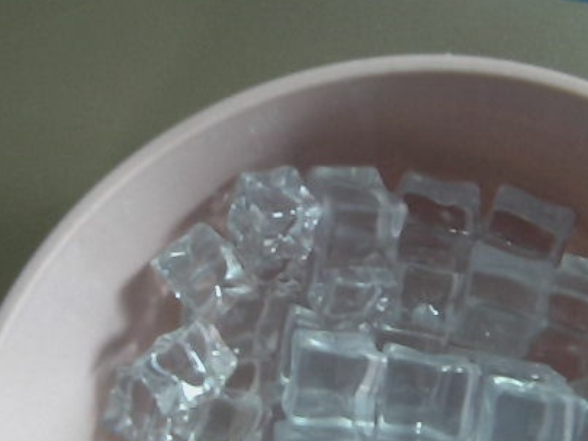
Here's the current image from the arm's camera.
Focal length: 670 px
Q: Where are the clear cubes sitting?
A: They're piled inside the pink bowl.
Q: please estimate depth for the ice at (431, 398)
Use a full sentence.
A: The ice at (431, 398) lies at roughly 177 mm from the camera.
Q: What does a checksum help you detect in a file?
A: It helps detect whether the file's data has been corrupted or changed.
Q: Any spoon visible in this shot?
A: No, there's no spoon in view.
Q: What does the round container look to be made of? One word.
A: Plastic
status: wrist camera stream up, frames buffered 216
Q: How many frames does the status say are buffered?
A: The status says 216 frames are buffered.
